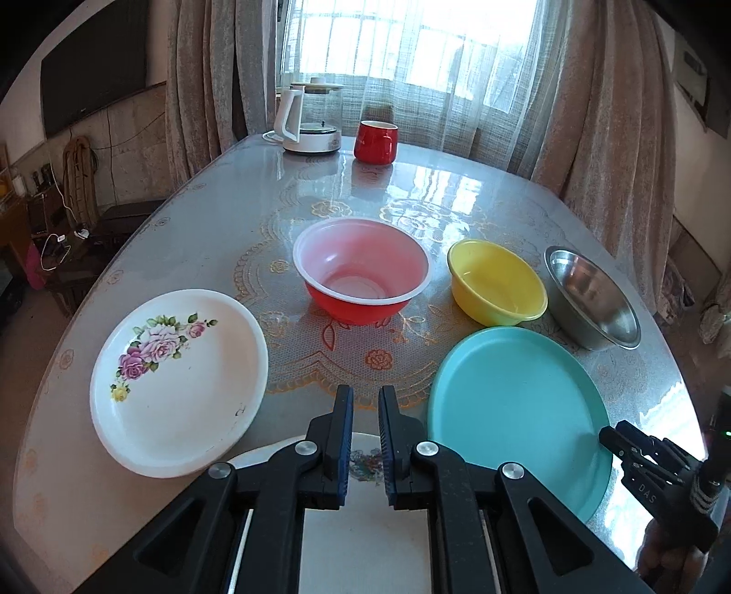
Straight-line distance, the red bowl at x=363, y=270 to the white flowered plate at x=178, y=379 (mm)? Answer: 193 millimetres
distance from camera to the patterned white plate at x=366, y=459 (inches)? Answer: 5.3 inches
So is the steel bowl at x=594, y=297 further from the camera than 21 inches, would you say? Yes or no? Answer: no
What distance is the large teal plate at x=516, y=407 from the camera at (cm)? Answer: 19.9 centimetres
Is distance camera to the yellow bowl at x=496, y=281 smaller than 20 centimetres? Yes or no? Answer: no
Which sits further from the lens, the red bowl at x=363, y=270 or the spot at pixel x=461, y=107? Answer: the spot at pixel x=461, y=107
